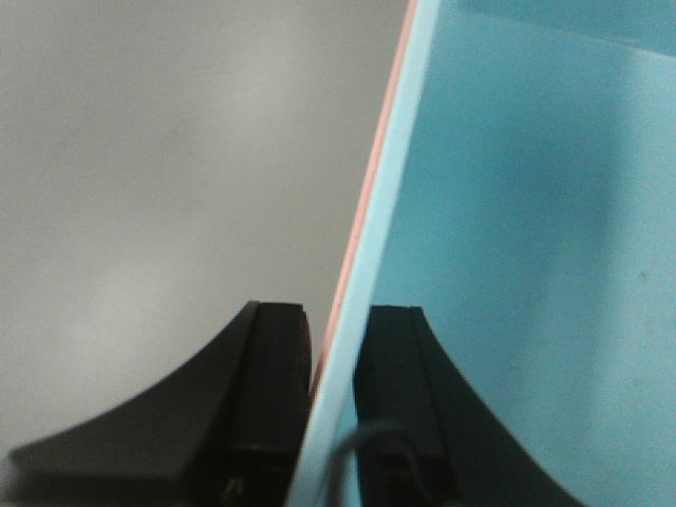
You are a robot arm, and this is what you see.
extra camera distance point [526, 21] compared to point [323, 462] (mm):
157
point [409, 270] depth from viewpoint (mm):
205
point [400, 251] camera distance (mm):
213
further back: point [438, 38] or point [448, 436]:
point [438, 38]
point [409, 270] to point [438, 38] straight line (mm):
127
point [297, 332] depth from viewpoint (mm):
103
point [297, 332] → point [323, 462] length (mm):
28
